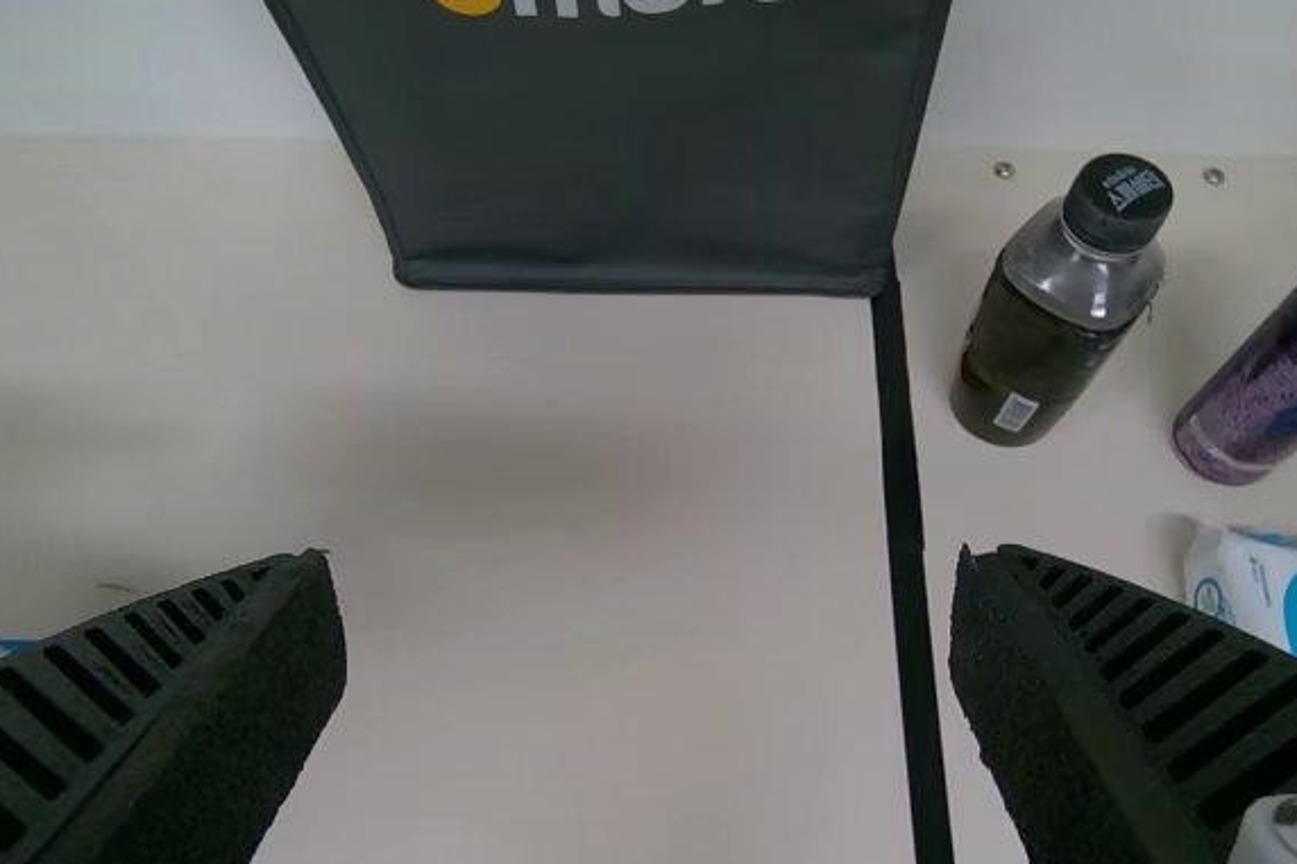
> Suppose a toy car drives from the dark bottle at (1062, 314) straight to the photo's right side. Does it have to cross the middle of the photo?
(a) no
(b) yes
a
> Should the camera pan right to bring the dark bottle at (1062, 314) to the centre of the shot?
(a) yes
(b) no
a
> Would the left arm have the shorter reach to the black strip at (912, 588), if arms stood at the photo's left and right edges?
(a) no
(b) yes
a
